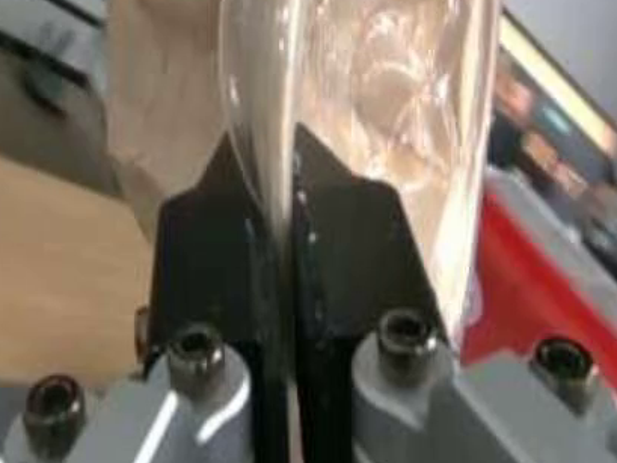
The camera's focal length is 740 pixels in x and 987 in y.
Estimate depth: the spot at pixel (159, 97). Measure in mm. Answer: About 169 millimetres from the camera.
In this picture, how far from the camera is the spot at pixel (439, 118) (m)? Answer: Close to 0.212 metres.
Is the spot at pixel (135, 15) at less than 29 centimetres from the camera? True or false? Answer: True
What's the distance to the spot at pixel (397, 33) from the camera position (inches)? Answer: Looks like 8.0 inches.
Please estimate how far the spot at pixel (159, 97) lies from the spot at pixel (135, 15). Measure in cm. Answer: Looks like 1.7 centimetres.
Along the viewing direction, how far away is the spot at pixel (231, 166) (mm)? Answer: About 136 millimetres.
